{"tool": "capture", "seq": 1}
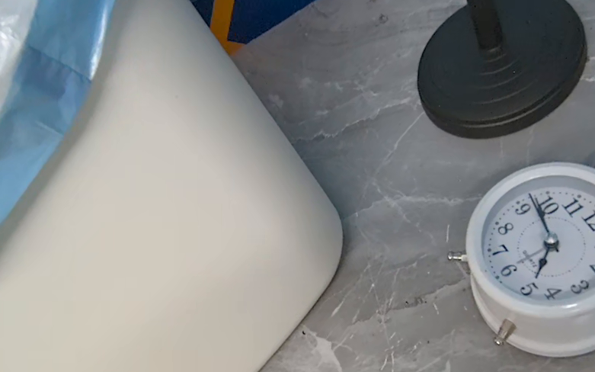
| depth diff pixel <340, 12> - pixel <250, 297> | 207 millimeters |
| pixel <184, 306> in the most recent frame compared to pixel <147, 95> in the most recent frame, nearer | pixel <147, 95> in the most recent frame |
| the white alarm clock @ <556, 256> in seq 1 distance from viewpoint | 238 millimeters |
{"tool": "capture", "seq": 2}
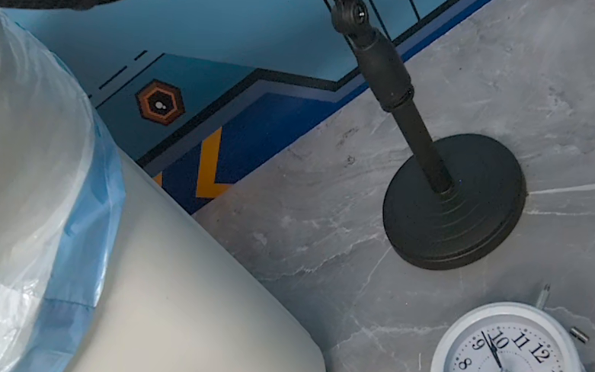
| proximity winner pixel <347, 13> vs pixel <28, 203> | pixel <28, 203> |
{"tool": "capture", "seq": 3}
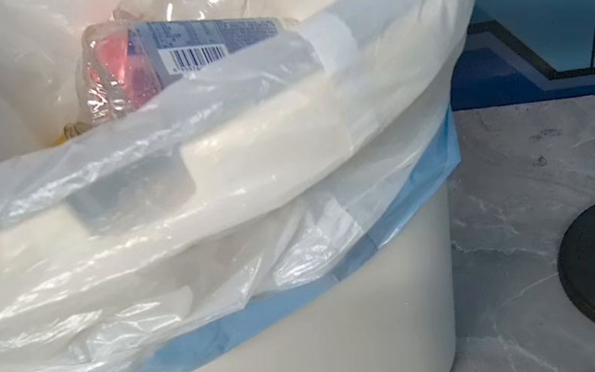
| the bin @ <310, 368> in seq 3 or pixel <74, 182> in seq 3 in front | pixel <74, 182> in seq 3 |
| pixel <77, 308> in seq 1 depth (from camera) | 229 millimeters |
